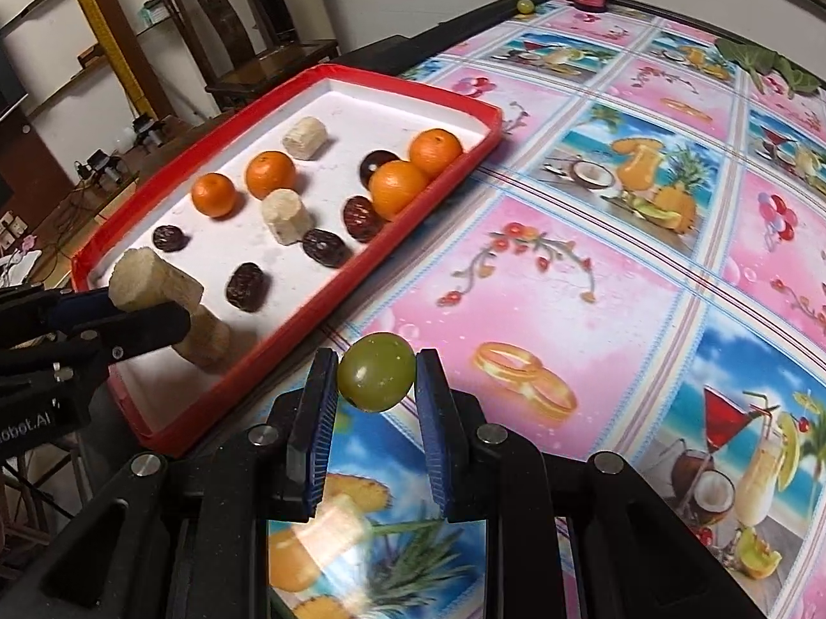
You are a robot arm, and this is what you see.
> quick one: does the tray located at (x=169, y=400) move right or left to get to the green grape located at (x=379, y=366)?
right
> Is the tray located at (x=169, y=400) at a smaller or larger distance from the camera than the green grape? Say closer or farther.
farther
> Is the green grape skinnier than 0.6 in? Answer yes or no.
no
